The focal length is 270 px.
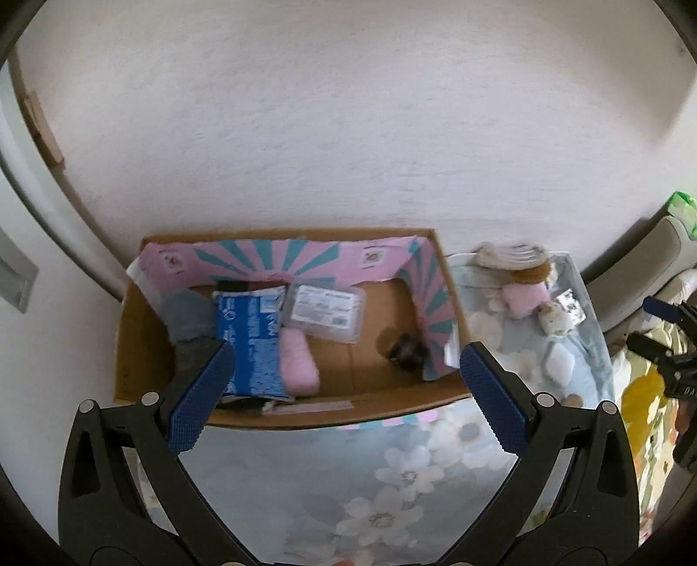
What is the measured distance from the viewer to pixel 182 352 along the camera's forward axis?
0.799ft

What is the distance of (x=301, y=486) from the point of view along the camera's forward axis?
24.6 centimetres

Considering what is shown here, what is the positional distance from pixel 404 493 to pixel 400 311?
0.244 metres

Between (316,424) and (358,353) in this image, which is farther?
(358,353)

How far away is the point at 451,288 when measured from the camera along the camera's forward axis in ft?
0.871

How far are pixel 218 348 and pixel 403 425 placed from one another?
281mm

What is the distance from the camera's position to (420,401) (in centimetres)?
23.0

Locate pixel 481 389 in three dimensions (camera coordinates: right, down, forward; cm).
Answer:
(4.9, 4.0, 8.5)

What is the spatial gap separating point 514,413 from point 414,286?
0.920 ft

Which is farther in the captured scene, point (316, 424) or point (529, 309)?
point (529, 309)

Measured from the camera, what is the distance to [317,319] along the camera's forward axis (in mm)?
305

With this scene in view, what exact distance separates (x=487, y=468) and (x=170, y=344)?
17.55 inches

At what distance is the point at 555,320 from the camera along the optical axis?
0.352 m

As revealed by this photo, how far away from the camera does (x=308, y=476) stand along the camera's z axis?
0.834 feet

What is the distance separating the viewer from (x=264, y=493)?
0.774ft

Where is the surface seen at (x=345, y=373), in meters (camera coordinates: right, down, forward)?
(-0.003, 0.112, 0.314)
